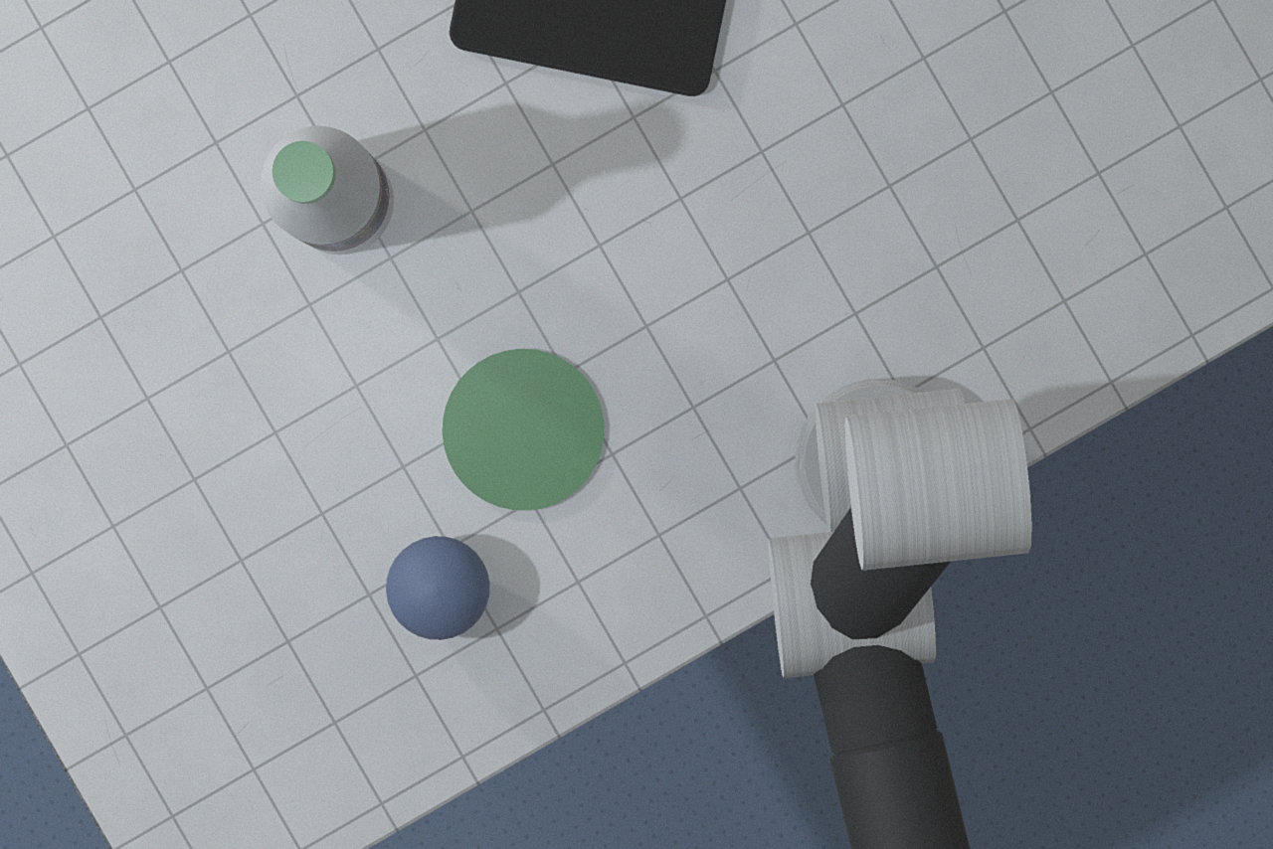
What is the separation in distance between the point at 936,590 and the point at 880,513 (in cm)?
128.8

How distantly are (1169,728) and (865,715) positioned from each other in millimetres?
1148

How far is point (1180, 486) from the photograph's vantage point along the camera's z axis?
2908mm

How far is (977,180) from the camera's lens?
2076 millimetres

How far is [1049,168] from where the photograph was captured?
2.08m

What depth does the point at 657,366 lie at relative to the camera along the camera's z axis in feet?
6.81

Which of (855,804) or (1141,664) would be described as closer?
(855,804)

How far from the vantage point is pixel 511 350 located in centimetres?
207.2

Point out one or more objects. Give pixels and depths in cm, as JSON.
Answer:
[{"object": "bottle", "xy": [326, 190], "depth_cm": 184.6}]

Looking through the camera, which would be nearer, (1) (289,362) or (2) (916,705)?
(2) (916,705)

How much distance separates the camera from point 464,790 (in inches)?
81.73

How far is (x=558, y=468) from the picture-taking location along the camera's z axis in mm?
2071

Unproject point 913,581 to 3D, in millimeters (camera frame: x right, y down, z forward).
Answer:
(126, 71, 1714)

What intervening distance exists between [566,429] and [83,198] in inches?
11.67

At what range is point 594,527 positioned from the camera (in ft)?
6.81

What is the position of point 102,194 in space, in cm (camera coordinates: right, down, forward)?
(-29.5, -12.7, 207.6)

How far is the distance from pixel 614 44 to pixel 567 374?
0.602 ft

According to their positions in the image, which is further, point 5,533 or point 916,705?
point 5,533
